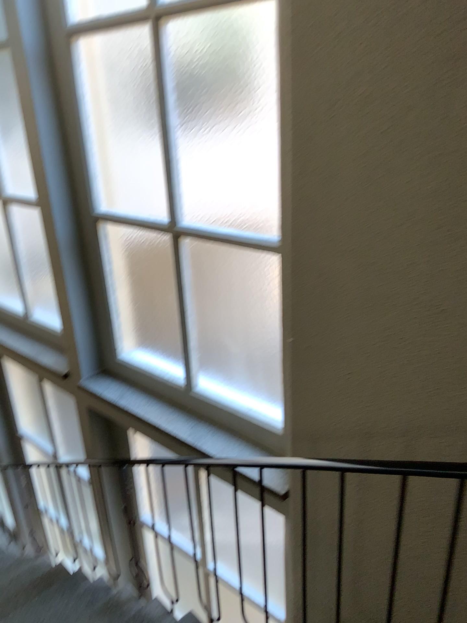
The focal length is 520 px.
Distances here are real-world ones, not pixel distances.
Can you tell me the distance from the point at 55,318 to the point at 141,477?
1.41 metres

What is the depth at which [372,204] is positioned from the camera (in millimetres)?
1447

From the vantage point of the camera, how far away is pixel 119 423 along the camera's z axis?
3.06 metres

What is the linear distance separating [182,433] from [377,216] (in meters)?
1.55

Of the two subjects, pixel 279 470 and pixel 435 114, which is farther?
pixel 279 470

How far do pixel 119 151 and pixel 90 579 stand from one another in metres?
2.85

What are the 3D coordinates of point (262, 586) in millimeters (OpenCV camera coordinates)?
(152, 1416, 2594)

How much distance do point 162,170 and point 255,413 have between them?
1256mm

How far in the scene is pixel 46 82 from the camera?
2625mm

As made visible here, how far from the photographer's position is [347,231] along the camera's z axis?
5.01 ft

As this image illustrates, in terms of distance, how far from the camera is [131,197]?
2.69 meters

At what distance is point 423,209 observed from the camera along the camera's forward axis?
1.35m

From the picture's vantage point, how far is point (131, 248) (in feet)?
9.27

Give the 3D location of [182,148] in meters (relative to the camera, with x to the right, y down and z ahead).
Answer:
(-0.22, -0.69, 2.29)

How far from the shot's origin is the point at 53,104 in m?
2.64

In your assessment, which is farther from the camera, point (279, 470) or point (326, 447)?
point (279, 470)

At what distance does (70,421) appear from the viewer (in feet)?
13.4

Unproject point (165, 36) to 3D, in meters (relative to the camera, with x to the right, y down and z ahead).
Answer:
(-0.28, -1.11, 2.14)

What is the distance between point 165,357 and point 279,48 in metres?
1.95

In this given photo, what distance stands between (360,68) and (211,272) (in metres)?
1.20

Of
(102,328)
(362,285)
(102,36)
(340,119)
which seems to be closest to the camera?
(340,119)

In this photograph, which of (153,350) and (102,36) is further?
(153,350)

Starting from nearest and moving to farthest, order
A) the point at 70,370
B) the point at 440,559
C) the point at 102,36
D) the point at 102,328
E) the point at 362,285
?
the point at 362,285 → the point at 440,559 → the point at 102,36 → the point at 102,328 → the point at 70,370
